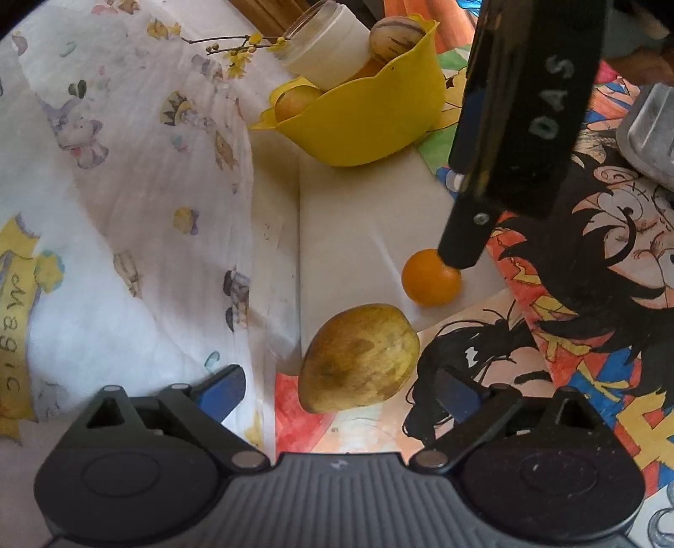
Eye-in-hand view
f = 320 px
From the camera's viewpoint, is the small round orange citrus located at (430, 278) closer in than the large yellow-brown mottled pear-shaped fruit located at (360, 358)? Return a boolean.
False
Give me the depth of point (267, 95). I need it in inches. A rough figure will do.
Approximately 13 inches.
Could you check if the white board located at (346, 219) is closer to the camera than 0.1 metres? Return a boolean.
False
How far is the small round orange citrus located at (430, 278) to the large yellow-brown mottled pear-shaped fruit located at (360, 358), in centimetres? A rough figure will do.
Approximately 6 centimetres.
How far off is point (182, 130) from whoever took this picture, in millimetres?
Approximately 158 millimetres.
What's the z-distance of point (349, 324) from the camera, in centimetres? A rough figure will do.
Approximately 15 centimetres.
